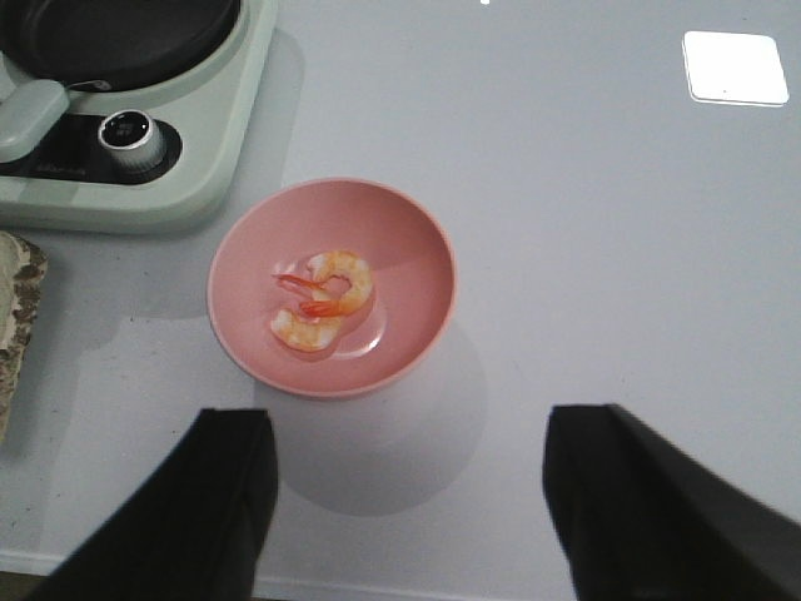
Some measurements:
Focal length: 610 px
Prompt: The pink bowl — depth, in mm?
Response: 371

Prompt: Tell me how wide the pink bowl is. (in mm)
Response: 131

